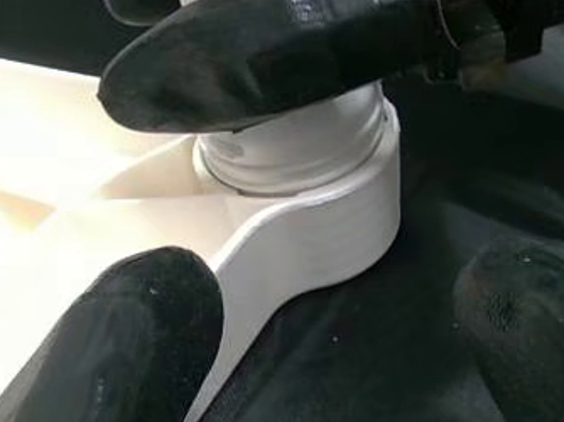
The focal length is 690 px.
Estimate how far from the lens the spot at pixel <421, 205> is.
It's 181 millimetres away.
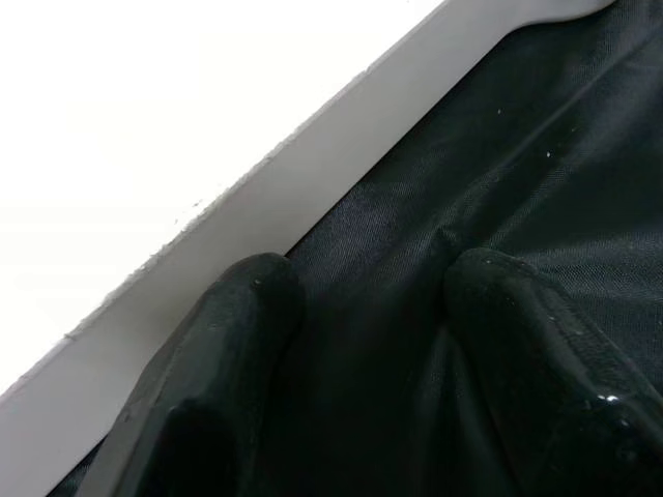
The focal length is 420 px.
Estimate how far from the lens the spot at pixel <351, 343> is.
It's 99 millimetres away.
